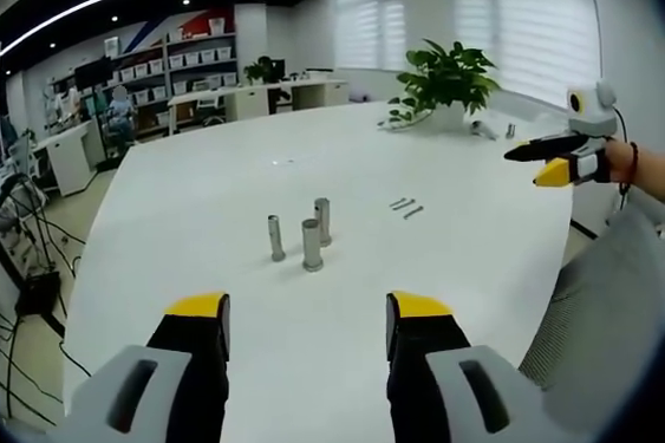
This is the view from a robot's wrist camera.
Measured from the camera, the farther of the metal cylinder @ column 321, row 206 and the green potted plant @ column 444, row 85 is the green potted plant.
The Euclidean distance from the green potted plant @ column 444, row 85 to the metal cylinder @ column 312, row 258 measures 80.9cm.
